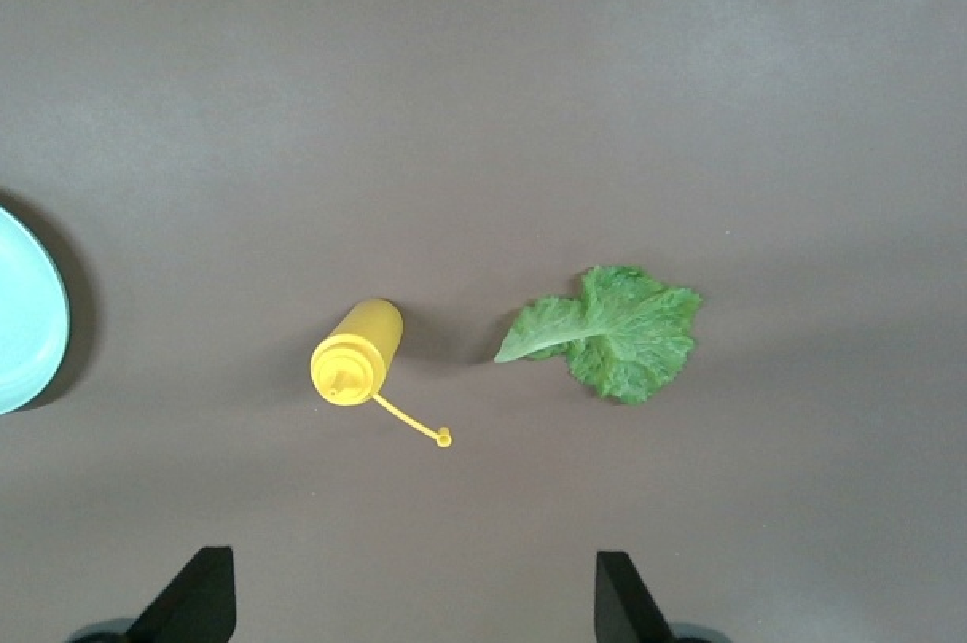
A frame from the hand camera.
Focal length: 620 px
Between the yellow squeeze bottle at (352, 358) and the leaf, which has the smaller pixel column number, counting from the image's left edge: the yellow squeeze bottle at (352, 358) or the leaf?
the yellow squeeze bottle
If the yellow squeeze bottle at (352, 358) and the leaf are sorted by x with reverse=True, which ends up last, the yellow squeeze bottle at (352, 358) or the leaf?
the yellow squeeze bottle
